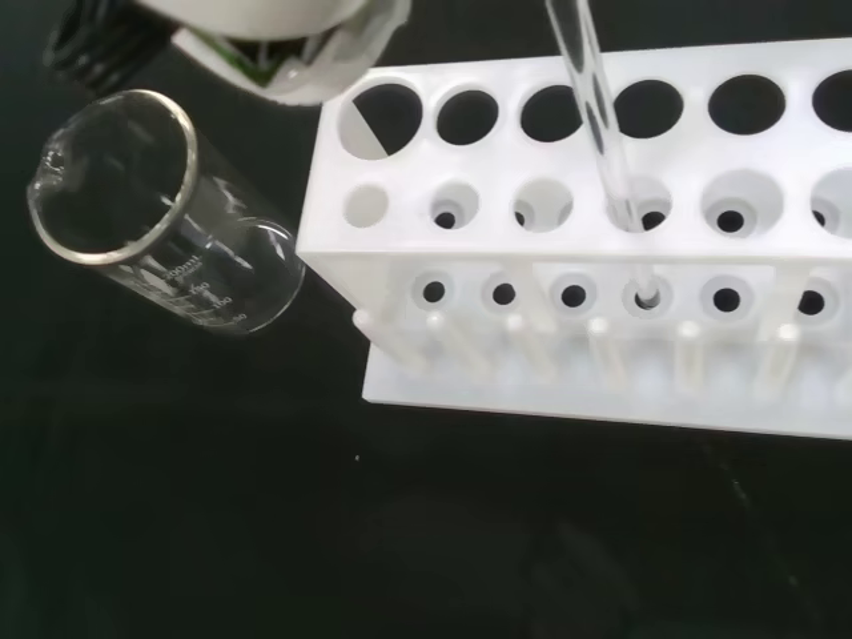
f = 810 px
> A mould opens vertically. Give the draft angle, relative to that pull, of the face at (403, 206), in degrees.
89 degrees.
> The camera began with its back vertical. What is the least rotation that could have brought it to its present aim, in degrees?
65 degrees.
